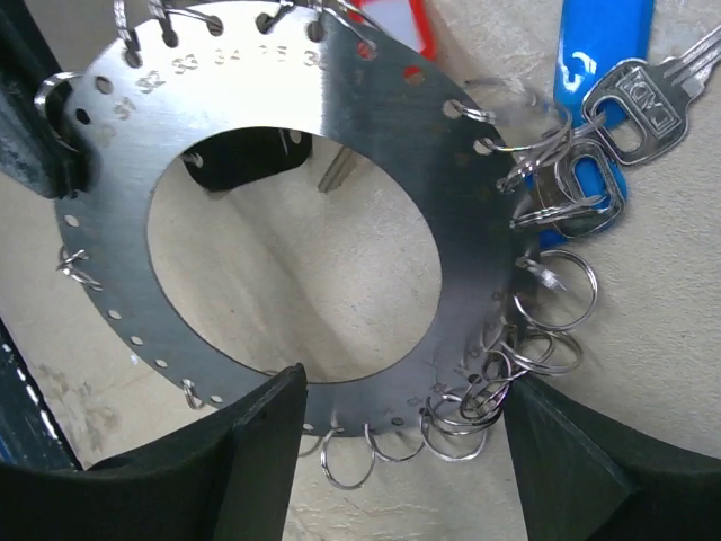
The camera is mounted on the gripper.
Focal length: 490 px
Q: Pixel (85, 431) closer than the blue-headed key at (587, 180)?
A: No.
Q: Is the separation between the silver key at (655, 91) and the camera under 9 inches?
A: Yes.
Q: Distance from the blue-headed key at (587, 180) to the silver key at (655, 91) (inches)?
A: Roughly 1 inch.
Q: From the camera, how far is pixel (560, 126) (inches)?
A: Roughly 5 inches.
